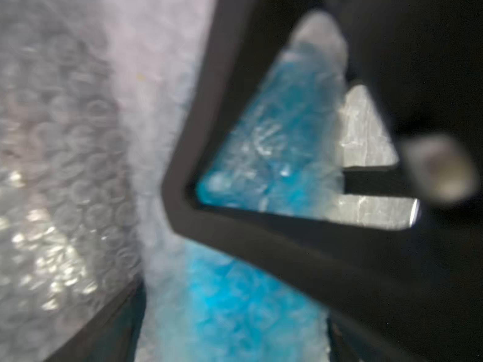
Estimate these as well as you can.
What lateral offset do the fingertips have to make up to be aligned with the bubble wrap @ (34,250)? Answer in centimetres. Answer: left: 7.1
